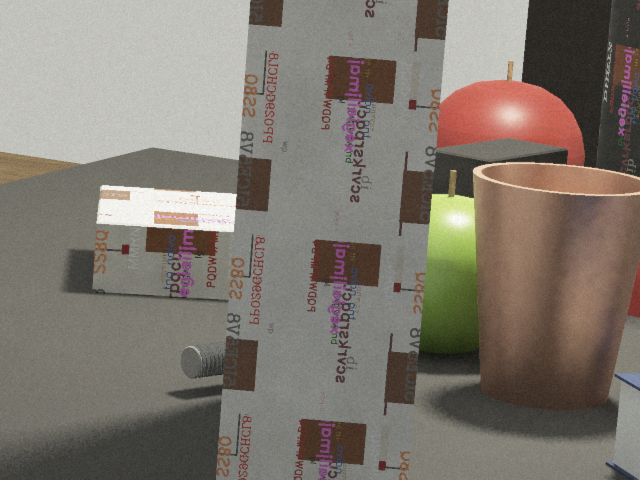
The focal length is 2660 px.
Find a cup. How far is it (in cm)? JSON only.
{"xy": [553, 280], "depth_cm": 94.7}
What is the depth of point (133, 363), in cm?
98.2
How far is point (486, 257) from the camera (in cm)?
96.2
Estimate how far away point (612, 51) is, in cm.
113.8
